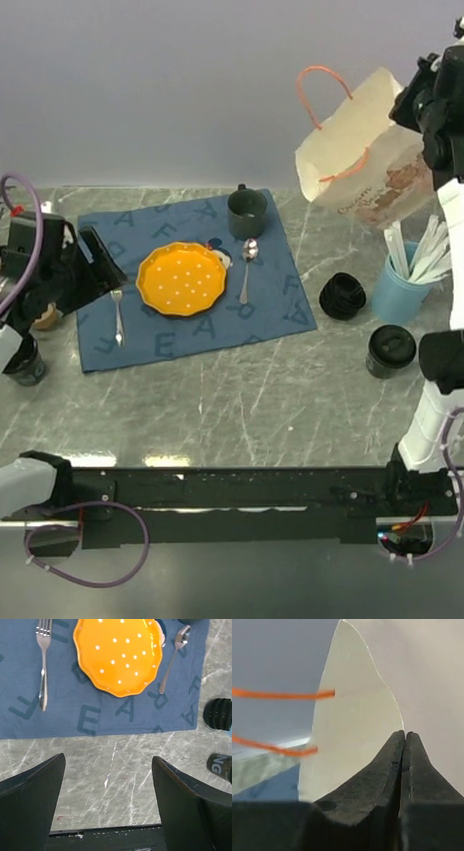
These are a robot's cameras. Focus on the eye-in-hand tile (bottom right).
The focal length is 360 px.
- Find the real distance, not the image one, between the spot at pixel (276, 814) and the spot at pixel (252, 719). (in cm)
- The distance is about 62.2 cm.
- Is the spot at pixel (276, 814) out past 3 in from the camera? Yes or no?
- no
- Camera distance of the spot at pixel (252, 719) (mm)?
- The camera is 639 mm from the spot at pixel (252, 719).
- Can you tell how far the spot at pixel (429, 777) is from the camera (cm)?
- The spot at pixel (429, 777) sits about 9.5 cm away.
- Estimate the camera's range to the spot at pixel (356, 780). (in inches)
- The spot at pixel (356, 780) sits about 3.8 in away.
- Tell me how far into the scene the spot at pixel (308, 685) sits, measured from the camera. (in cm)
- 53.3 cm, roughly.
